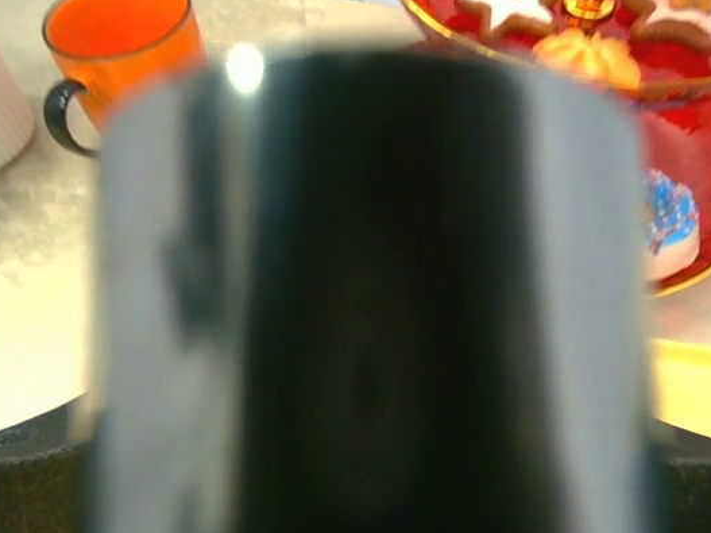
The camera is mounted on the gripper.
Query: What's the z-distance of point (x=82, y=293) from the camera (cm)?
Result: 33.3 centimetres from the camera.
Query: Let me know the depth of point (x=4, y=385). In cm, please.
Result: Looks like 30.2 centimetres.
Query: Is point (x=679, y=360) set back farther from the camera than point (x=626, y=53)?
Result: Yes
